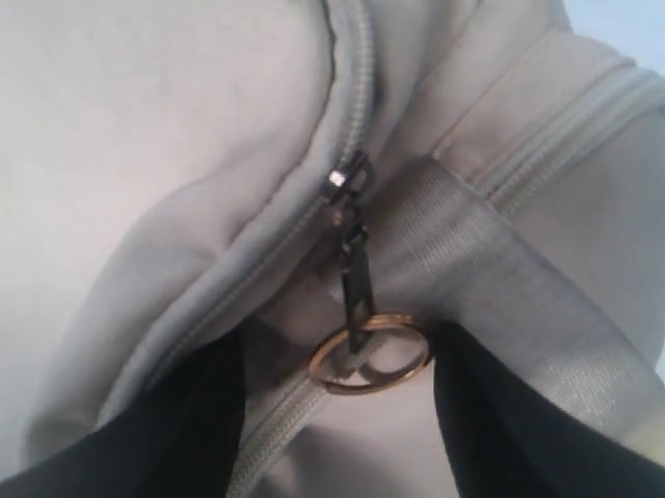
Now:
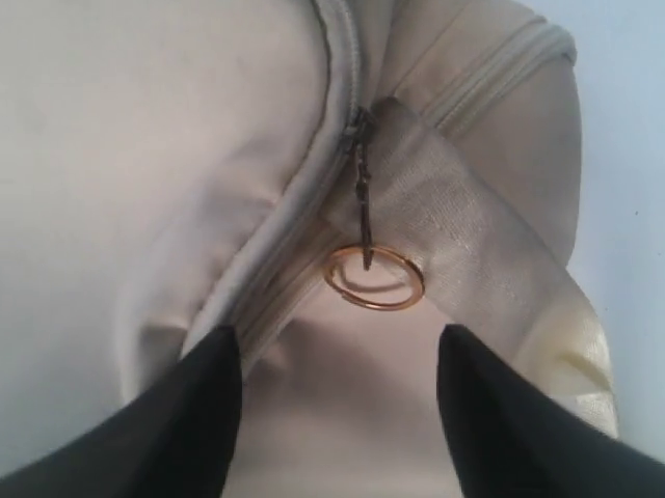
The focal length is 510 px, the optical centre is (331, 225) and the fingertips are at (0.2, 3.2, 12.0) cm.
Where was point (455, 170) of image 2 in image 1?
[512, 254]
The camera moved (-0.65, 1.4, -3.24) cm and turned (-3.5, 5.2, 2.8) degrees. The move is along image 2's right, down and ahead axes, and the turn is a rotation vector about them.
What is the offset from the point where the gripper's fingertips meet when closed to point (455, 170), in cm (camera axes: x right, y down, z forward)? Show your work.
Match in image 1: (512, 254)
Lens distortion: small
With the camera's turn undone = (512, 254) rotated by (3.5, -5.2, -2.8) degrees = (462, 215)
Parallax in y = 215 − 170 = 45 px
Pixels from centre = 215 − 225 = -10 px
Depth = (focal length × move down − pixels from centre × move ahead) ÷ parallax = (510 × 1.4 − (-10) × (-3.24)) ÷ 45 = (714 − 32.4) ÷ 45 = 681.6 ÷ 45 = 15.1 cm
Right of the camera = (x − centre x) × depth ÷ focal length = (455 − 331) × 15.1 ÷ 510 = 3.7 cm
Down from the camera = (y − centre y) × depth ÷ focal length = (170 − 225) × 15.1 ÷ 510 = -1.6 cm
From the fingertips = (right, down, depth) − fingertips = (3.7, -1.6, 15.1) − (0.2, 3.2, 12.0) = (3.5, -4.8, 3.1) cm
If I closed now, would that point be between the fingertips? no
